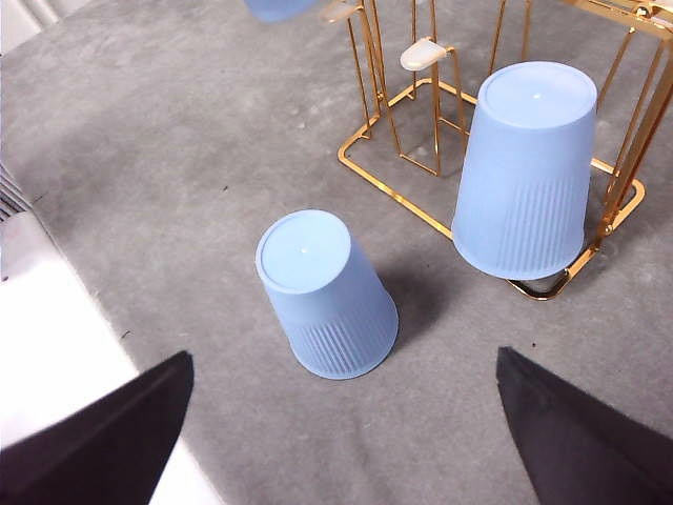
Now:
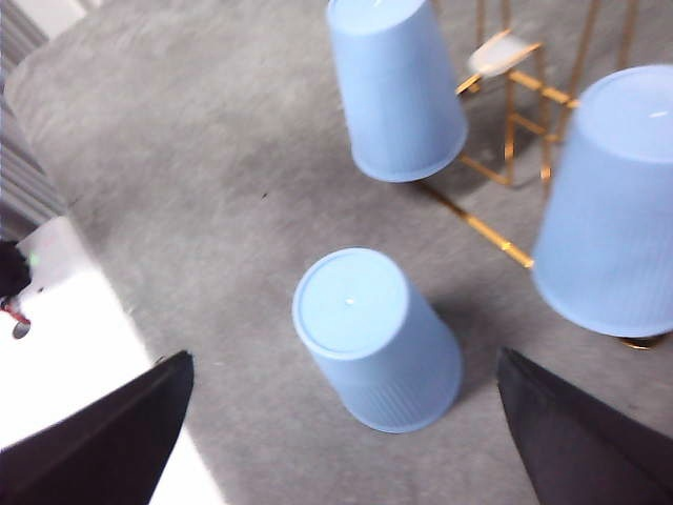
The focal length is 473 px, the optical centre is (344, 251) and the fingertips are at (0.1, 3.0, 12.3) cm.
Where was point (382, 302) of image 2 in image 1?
[330, 249]
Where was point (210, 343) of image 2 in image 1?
[175, 317]
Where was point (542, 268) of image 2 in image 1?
[458, 231]
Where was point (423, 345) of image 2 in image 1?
[365, 293]
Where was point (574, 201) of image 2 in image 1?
[478, 166]
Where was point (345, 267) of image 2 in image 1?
[300, 224]
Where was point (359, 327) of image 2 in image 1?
[311, 269]
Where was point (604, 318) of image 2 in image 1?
[506, 265]
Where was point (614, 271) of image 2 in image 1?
[510, 222]
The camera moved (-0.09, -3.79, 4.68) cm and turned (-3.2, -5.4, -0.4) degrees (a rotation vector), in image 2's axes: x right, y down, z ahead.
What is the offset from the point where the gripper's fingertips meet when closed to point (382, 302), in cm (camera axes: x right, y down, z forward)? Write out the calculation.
In image 1: (330, 249)
Lens distortion: small
Corrected for the turn = (330, 249) rotated by (3.2, 5.4, 0.4) degrees = (375, 223)
Shift in y = 223 − 302 = -79 px
Pixels from centre = 223 − 251 = -28 px
Depth = (focal length × move down − pixels from centre × move ahead) / shift = (473 × (-3.79) − (-28) × 4.68) / (-79) = (-1792.67 − (-131.04)) / (-79) = -1661.63 / (-79) = 21.0 cm
Right of the camera = (x − centre x) × depth / focal length = (382 − 344) × 21.0 / 473 = 1.7 cm
Down from the camera = (y − centre y) × depth / focal length = (302 − 251) × 21.0 / 473 = 2.3 cm
Offset = (right, down, depth) − fingertips = (1.7, 2.3, 21.0) − (0.1, 3.0, 12.3) = (1.6, -0.7, 8.7) cm
Is that point where the fingertips would close? no
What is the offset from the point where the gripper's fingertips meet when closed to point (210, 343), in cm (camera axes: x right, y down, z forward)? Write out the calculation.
In image 1: (175, 317)
Lens distortion: small
Corrected for the turn = (175, 317) rotated by (3.2, 5.4, 0.4) degrees = (224, 288)
Shift in y = 288 − 343 = -55 px
Pixels from centre = 288 − 251 = 37 px
Depth = (focal length × move down − pixels from centre × move ahead) / shift = (473 × (-3.79) − 37 × 4.68) / (-55) = (-1792.67 − 173.16) / (-55) = -1965.83 / (-55) = 35.7 cm
Right of the camera = (x − centre x) × depth / focal length = (210 − 344) × 35.7 / 473 = -10.1 cm
Down from the camera = (y − centre y) × depth / focal length = (343 − 251) × 35.7 / 473 = 6.9 cm
Offset = (right, down, depth) − fingertips = (-10.1, 6.9, 35.7) − (0.1, 3.0, 12.3) = (-10.2, 3.9, 23.4) cm
Is that point where the fingertips would close? no
